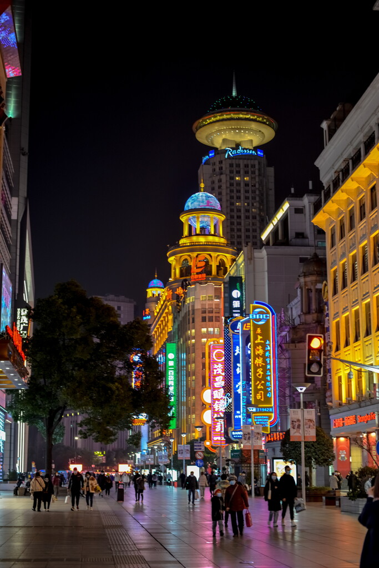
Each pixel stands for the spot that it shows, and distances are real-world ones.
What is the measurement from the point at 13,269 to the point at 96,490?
1636 inches

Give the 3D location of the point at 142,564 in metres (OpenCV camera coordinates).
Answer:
(-0.92, 5.55, 15.68)

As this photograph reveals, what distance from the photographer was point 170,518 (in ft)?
98.8

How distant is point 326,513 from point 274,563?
698 inches

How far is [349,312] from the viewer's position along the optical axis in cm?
5350

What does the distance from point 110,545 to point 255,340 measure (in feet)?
158

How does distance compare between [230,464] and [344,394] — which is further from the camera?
[230,464]

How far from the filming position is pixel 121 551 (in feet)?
59.8

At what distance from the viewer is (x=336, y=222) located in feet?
190

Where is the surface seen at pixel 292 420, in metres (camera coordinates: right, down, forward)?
(4.51, 5.97, 34.69)

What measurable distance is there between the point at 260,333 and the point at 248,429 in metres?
19.3

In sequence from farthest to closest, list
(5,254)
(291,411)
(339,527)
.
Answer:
1. (5,254)
2. (291,411)
3. (339,527)

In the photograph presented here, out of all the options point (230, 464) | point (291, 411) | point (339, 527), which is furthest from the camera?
point (230, 464)

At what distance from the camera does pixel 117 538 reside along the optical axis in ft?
70.8

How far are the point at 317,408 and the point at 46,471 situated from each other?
32207 millimetres

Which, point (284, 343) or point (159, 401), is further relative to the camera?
point (284, 343)

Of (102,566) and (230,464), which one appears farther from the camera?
(230,464)

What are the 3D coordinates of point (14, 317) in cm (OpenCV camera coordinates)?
(-1606, 303, 7300)

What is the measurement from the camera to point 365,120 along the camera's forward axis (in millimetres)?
51156

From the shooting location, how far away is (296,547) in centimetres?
1902

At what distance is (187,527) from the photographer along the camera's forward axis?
25281mm

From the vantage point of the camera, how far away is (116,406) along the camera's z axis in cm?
4103

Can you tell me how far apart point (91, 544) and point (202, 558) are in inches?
172
